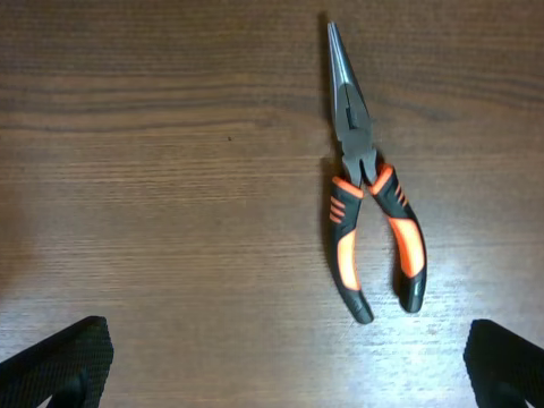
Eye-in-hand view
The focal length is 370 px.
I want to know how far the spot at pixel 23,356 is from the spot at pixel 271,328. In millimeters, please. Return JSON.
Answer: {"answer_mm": 176}
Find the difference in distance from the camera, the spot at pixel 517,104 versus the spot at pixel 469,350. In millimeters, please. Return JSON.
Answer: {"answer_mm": 104}
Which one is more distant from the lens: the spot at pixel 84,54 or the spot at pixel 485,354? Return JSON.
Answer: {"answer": "spot at pixel 84,54"}
